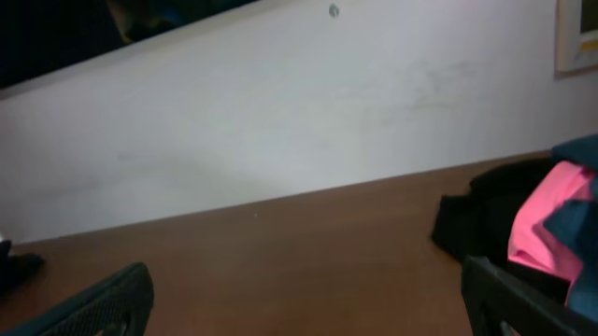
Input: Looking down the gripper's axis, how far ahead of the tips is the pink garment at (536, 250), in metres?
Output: 0.159 metres
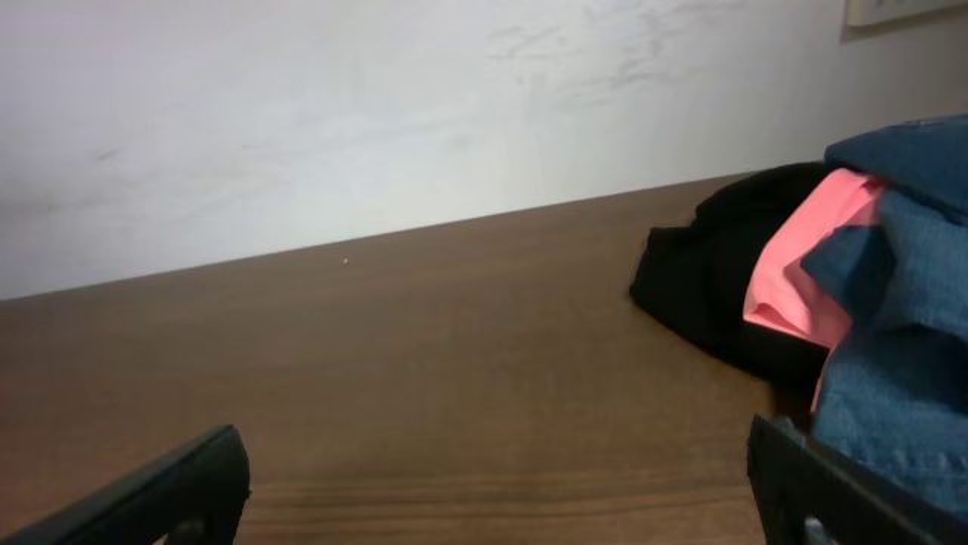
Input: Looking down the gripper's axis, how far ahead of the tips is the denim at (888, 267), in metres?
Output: 0.165 metres
